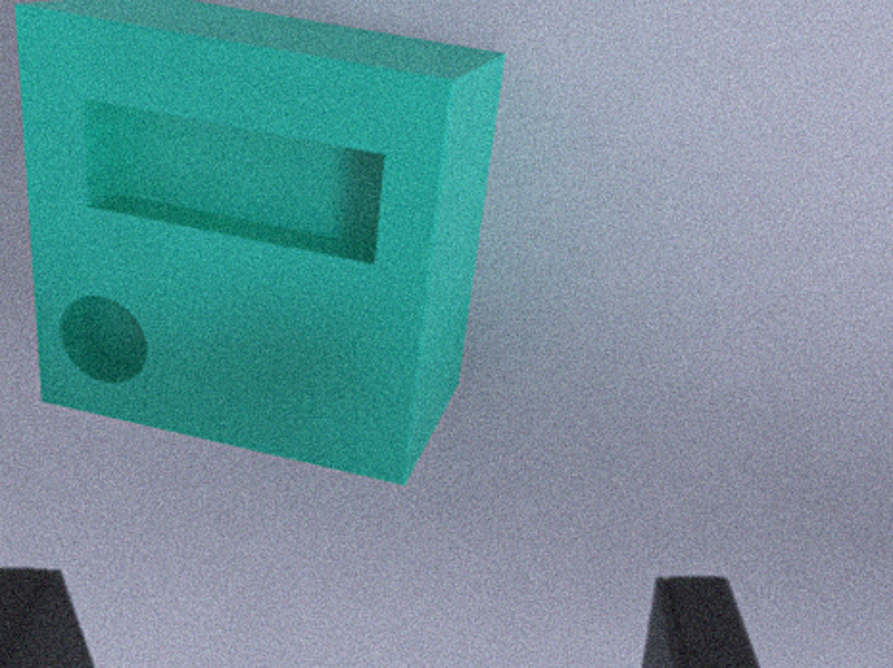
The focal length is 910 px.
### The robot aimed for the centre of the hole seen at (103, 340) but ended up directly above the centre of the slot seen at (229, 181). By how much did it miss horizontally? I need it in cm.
5.0 cm

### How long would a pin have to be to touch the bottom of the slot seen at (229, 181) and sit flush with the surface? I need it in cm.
1.1 cm

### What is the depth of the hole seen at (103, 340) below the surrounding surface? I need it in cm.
1.0 cm

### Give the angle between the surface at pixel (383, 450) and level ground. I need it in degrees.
0 deg

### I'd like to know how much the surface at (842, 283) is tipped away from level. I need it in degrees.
0 deg

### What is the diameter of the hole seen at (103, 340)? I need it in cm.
2.1 cm

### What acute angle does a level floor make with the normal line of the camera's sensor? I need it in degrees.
64 deg

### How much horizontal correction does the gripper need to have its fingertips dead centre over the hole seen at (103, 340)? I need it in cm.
8.4 cm

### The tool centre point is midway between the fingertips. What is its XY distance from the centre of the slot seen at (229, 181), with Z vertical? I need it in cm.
6.3 cm

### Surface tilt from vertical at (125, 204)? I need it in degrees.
3 deg

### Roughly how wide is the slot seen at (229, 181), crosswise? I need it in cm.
2.2 cm

